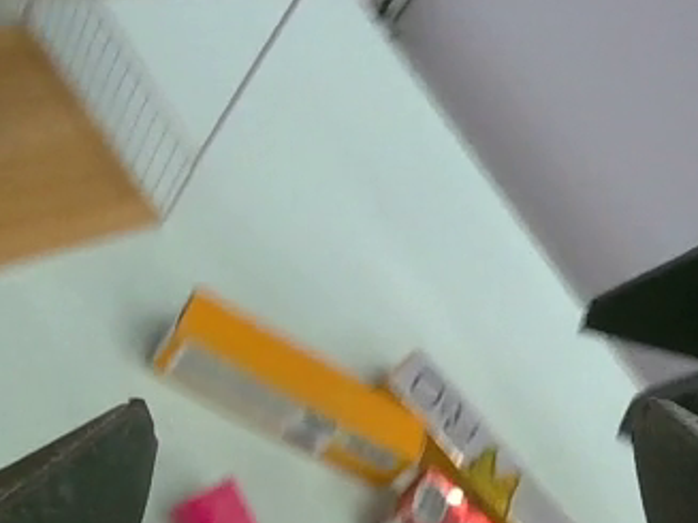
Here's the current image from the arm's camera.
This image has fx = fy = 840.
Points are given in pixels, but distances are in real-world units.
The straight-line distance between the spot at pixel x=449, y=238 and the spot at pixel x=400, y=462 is 28.8 cm.
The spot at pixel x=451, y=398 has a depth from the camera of 62.4 cm.
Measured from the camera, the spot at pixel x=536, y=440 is 70.6 cm away.
